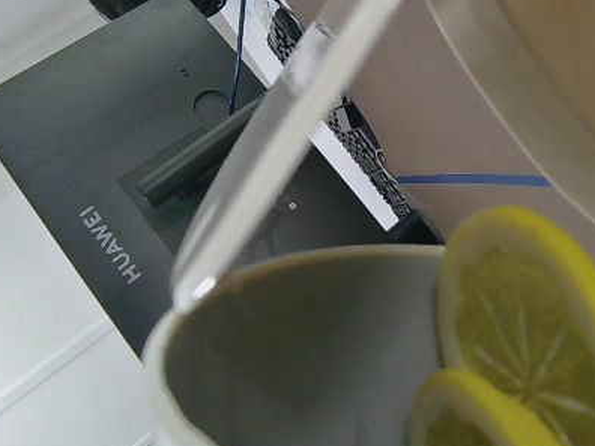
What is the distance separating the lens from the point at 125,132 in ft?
2.862

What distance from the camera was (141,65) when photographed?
90.7 cm

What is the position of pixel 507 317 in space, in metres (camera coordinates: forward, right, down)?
(0.130, 0.040, 0.018)

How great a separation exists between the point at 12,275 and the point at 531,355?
8.515 ft

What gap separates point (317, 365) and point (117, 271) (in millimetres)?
700

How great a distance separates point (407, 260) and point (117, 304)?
70.2 centimetres

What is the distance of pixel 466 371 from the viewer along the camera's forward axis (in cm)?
13.7

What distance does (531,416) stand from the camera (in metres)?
0.117

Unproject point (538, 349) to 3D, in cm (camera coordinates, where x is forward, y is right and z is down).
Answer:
(12.3, 4.3, 2.2)

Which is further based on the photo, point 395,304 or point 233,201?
point 395,304

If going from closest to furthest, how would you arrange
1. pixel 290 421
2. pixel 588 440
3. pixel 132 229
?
pixel 588 440
pixel 290 421
pixel 132 229

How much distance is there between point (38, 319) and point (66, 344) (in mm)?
134

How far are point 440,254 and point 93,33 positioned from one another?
871 millimetres

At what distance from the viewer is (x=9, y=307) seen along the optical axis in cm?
250.2

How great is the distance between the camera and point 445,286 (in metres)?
0.146

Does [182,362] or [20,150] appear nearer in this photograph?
[182,362]

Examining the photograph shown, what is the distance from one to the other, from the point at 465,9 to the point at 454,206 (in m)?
0.505

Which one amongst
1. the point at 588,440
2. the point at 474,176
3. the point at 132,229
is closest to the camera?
the point at 588,440

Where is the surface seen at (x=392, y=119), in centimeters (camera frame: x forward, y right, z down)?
(67.2, 9.3, -10.2)

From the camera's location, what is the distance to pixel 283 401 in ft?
0.502

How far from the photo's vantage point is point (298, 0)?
0.679m

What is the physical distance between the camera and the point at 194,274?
0.116 meters
